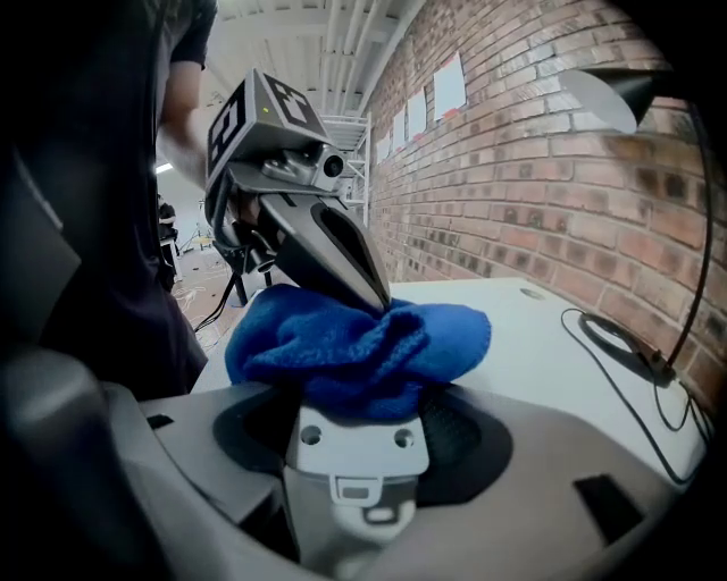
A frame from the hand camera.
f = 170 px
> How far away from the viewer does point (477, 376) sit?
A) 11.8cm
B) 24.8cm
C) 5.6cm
A
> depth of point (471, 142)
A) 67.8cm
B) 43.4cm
B
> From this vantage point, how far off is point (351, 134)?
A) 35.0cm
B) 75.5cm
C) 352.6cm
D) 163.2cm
D
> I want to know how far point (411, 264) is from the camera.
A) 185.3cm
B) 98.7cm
B
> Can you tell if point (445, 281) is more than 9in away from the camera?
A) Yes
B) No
A
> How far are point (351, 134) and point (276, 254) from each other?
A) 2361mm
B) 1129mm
A
